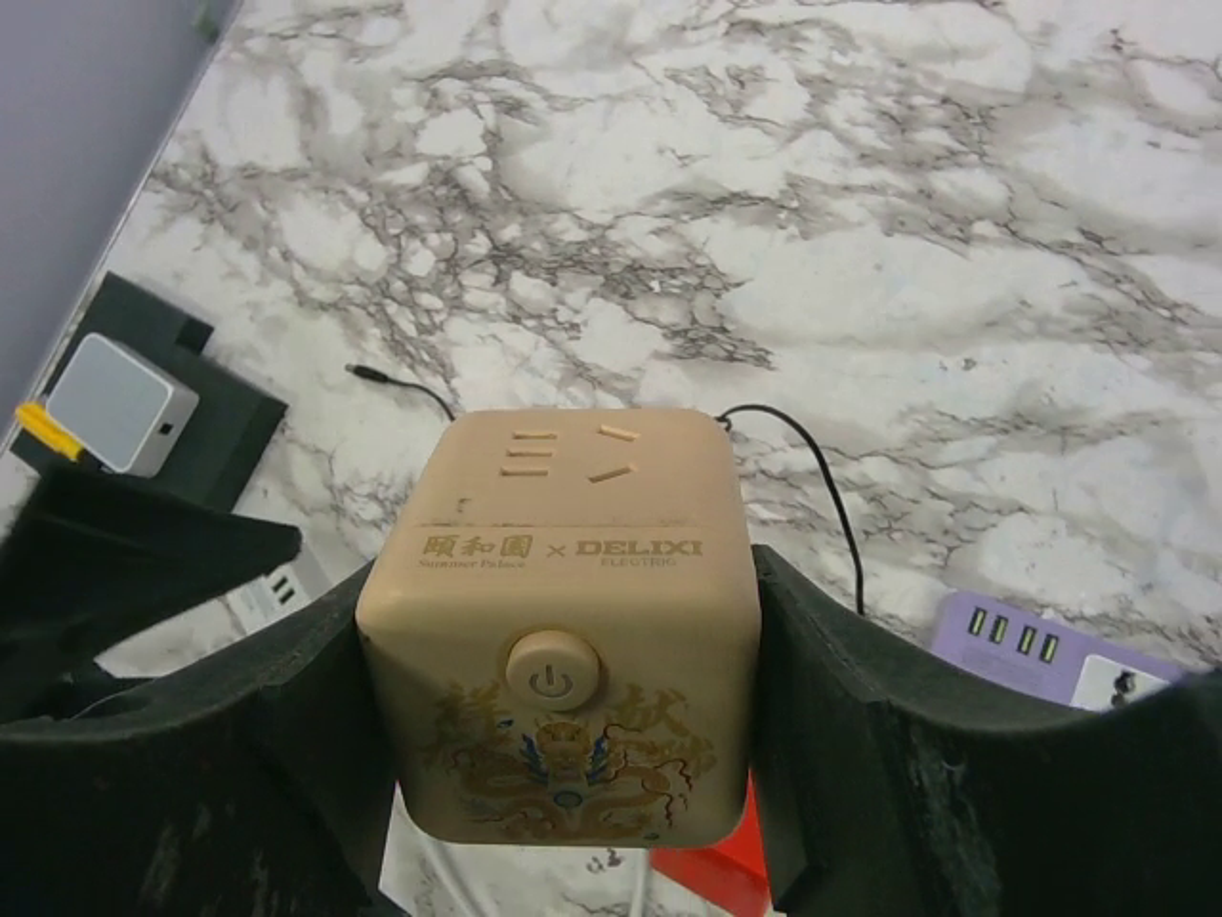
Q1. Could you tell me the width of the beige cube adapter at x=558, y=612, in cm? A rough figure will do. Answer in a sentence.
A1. For the beige cube adapter at x=558, y=612, the width is 5 centimeters.

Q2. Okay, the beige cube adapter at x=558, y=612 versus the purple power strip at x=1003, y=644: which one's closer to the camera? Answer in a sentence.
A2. The nearer to the camera, of the beige cube adapter at x=558, y=612 and the purple power strip at x=1003, y=644, is the beige cube adapter.

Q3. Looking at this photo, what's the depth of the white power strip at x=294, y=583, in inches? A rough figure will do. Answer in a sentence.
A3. The white power strip at x=294, y=583 sits 19 inches from the camera.

